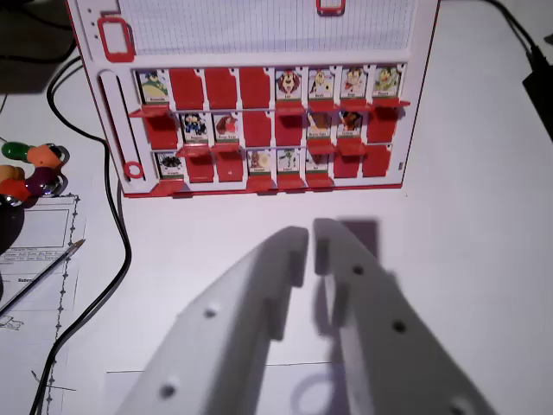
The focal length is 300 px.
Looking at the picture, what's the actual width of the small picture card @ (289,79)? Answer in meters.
0.023 meters.
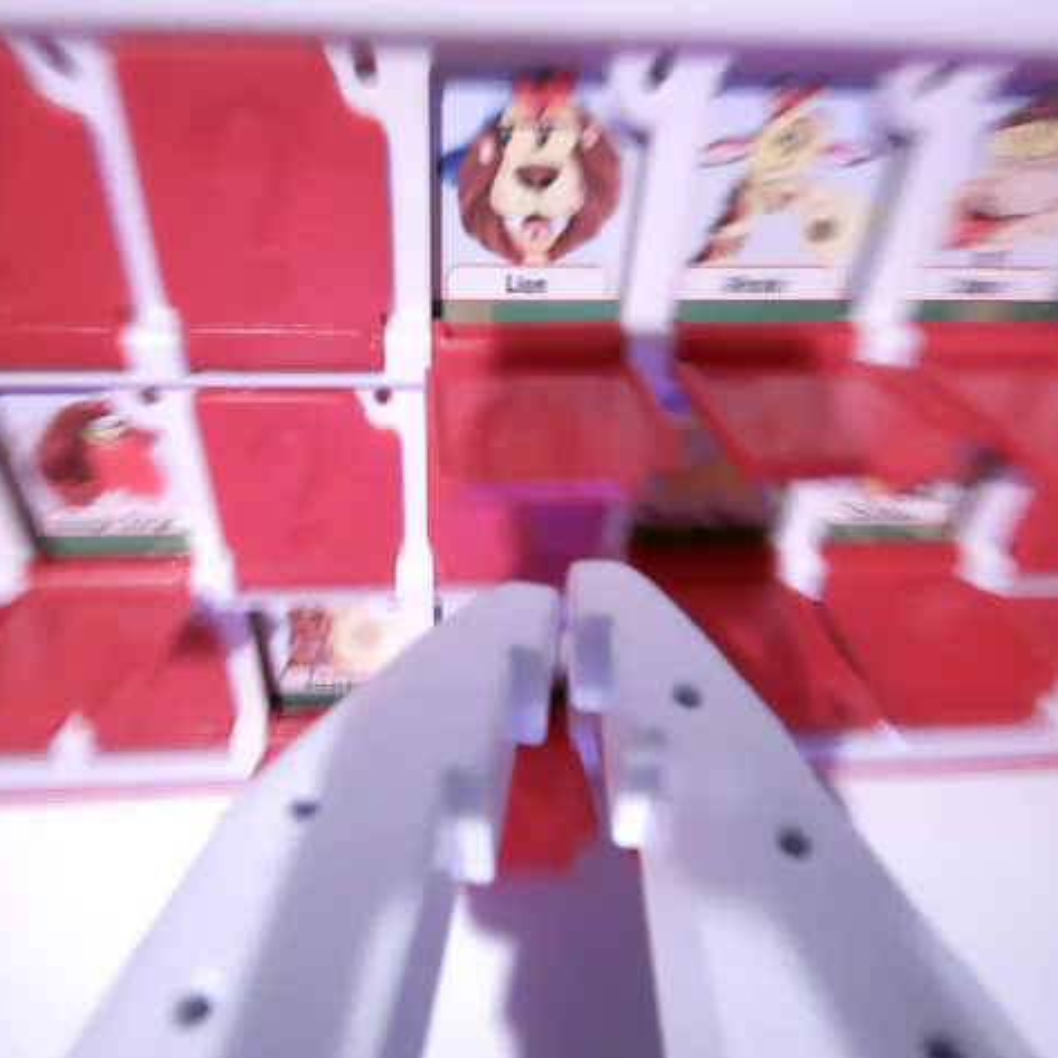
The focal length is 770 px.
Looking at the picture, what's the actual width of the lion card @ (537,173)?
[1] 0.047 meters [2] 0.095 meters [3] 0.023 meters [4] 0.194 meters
3
